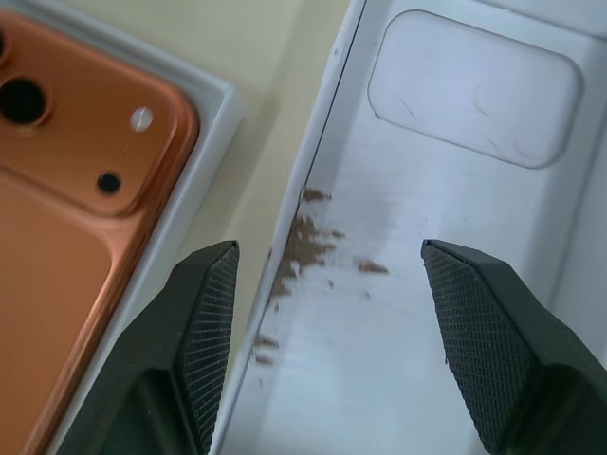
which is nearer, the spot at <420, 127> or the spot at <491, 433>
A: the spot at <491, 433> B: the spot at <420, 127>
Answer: A
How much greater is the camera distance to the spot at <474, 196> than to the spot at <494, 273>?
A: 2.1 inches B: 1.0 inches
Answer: A
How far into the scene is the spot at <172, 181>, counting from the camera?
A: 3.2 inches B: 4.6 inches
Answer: B
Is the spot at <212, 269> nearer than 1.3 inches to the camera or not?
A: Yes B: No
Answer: B
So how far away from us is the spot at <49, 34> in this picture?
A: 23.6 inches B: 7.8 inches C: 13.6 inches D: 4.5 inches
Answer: D
